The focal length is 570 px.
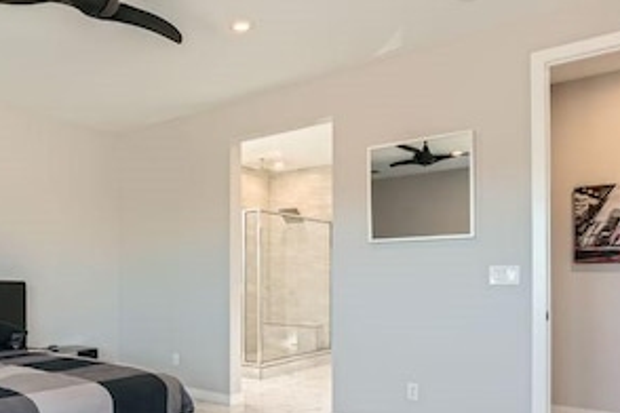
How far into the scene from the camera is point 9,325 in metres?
3.92

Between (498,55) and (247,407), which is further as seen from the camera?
(247,407)

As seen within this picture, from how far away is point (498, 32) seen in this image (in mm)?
3848

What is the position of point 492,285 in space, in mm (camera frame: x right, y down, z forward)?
(1038, 502, 3717)

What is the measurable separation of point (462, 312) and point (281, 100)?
209 centimetres

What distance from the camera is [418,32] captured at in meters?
3.81

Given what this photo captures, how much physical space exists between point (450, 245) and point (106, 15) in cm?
248

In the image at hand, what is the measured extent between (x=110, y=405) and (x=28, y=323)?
95.2 inches

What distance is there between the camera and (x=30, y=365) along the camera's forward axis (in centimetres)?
313

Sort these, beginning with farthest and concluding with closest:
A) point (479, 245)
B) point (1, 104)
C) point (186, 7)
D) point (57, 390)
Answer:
1. point (1, 104)
2. point (479, 245)
3. point (186, 7)
4. point (57, 390)

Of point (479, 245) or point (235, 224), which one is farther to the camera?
point (235, 224)

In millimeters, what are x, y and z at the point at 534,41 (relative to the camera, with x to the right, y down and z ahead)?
(1198, -902, 3754)

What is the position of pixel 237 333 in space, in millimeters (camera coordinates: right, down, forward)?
(-647, 1112, 4819)

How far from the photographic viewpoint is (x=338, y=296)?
4.23 m

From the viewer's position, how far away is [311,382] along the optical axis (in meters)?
5.87

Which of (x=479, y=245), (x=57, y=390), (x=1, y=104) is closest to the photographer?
(x=57, y=390)

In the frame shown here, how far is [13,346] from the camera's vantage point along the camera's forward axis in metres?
3.83

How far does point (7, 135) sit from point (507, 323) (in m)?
4.04

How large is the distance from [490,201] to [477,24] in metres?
1.03

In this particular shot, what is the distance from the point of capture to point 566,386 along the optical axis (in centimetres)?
476

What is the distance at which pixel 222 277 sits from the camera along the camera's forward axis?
15.8 ft

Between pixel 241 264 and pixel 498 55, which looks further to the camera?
pixel 241 264

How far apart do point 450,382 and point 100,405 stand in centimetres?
223
